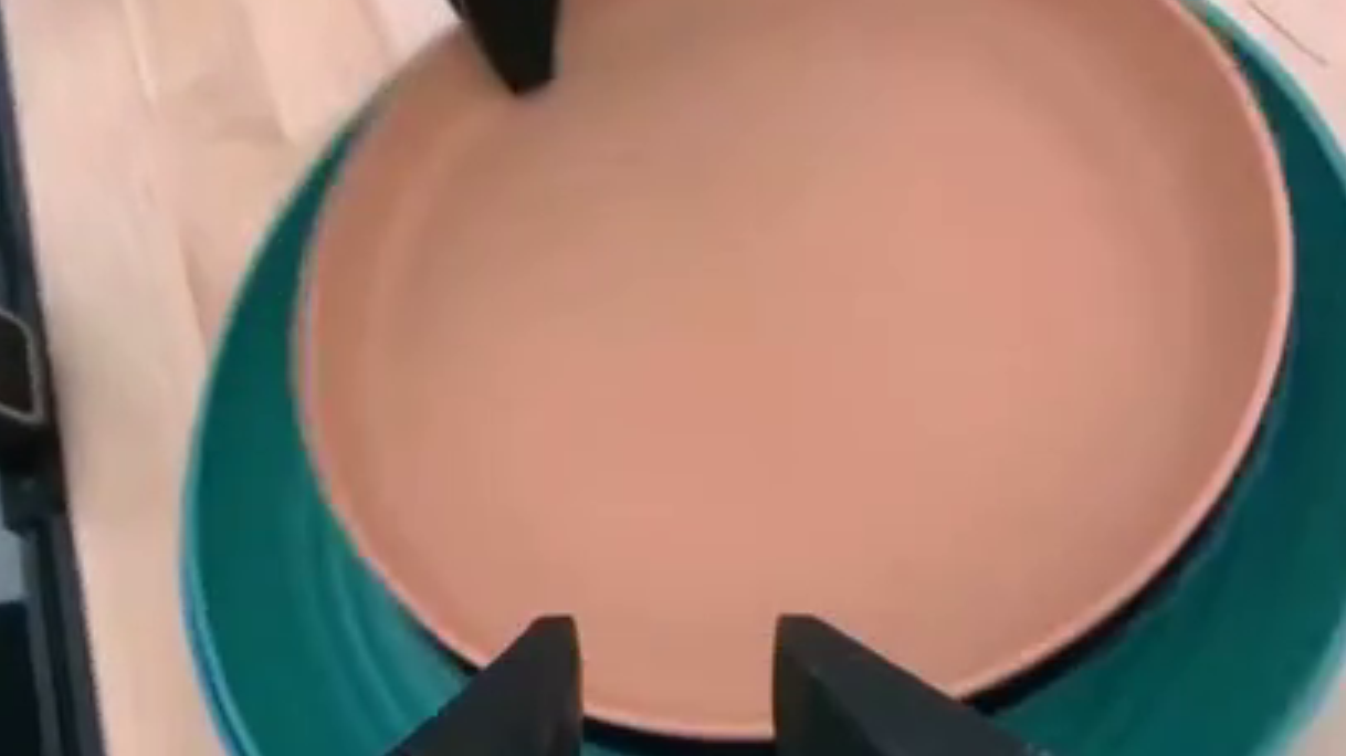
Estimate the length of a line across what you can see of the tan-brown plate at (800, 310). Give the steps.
Real size ≈ 19.3 cm
Edge pixels: (304, 411), (1286, 200)
Apparent size = √((1286 - 304)² + (411 - 200)²) = 1004 px
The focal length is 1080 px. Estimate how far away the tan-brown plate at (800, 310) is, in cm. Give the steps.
Depth = focal length · real size / apparent size = 1080 · 19.3 / 1004 = 20.8 cm
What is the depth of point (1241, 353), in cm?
18.5
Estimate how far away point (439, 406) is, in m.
0.240
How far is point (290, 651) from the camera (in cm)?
25.0
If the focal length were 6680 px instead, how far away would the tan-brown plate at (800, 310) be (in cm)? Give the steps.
Depth = focal length · real size / apparent size = 6680 · 19.3 / 1004 = 128.4 cm
